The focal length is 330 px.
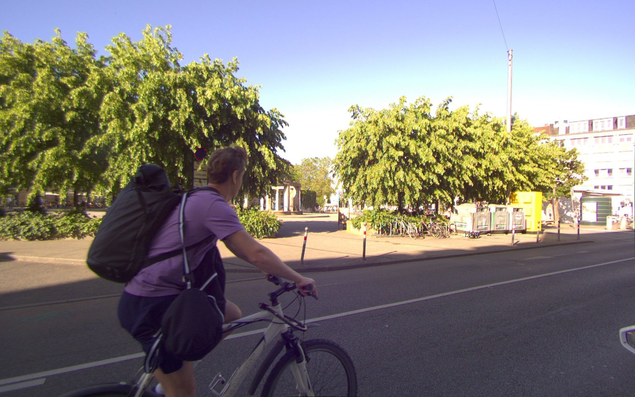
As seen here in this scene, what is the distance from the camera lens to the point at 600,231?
20.8 metres

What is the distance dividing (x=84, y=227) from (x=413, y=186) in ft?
45.8

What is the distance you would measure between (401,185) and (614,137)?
2866 inches

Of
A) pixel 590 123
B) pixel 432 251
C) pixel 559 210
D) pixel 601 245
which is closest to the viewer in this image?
pixel 432 251

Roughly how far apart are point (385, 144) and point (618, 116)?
75020 millimetres

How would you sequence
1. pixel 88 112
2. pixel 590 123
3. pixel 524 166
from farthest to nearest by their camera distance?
1. pixel 590 123
2. pixel 524 166
3. pixel 88 112

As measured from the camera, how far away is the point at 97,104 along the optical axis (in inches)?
455

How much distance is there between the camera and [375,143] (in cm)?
1609

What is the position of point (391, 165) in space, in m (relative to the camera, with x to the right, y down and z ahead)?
(3.38, -1.61, 15.38)

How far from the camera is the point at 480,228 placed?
17.2m

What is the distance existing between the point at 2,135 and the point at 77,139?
80.4 inches

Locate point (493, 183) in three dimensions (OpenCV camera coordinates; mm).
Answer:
(9998, -982, 18777)

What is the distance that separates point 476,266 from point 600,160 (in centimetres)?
7725

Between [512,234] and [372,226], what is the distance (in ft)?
25.5

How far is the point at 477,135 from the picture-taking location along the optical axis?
58.9 ft

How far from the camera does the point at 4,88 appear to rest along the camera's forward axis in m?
10.7

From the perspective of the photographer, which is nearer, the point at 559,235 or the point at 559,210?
the point at 559,235

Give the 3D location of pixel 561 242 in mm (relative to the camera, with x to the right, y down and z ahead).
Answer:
(11007, 1813, 14817)

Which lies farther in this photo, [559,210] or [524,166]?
[559,210]

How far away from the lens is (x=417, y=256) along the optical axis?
1018 centimetres

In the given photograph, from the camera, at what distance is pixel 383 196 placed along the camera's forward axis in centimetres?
1638

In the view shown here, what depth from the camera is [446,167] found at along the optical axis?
17980 mm

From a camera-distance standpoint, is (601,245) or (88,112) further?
(601,245)
